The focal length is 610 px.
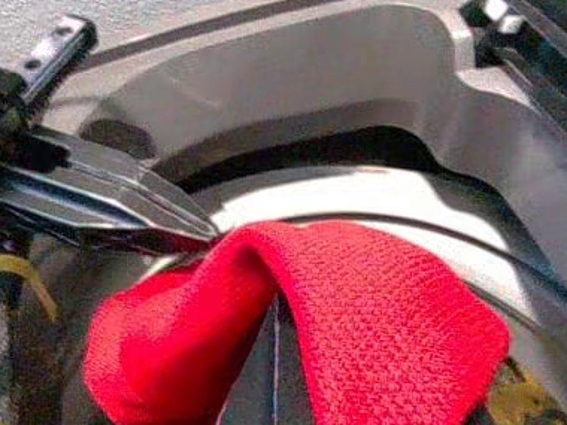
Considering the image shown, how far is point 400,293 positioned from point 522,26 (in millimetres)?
294

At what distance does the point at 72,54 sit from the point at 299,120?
0.617 feet

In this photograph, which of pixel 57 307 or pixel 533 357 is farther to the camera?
pixel 533 357

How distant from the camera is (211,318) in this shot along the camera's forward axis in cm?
10.0

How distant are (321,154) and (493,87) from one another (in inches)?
4.71

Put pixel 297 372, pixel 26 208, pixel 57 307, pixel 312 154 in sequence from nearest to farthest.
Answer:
pixel 297 372, pixel 26 208, pixel 57 307, pixel 312 154

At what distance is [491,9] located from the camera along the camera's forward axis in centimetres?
33.9

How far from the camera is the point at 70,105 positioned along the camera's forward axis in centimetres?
31.4

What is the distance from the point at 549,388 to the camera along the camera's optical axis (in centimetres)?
40.4

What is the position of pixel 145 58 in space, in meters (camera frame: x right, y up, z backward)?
(-0.076, 0.085, -0.331)

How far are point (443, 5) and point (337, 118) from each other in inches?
3.53

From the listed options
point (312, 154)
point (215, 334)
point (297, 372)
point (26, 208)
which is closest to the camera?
point (297, 372)

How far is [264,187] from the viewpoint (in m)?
0.40

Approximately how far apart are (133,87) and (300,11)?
105 mm

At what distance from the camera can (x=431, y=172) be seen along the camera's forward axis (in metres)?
0.42

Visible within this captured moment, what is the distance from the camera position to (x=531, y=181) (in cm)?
31.9

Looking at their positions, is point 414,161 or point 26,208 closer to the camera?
point 26,208

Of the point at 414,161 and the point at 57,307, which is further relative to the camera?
the point at 414,161

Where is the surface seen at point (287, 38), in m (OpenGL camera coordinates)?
(0.002, 0.098, -0.338)

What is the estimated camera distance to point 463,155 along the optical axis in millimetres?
358

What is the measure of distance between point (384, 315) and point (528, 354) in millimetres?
378

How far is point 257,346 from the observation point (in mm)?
78

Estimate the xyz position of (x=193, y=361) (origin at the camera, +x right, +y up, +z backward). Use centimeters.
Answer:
(-1.6, -2.7, -10.9)
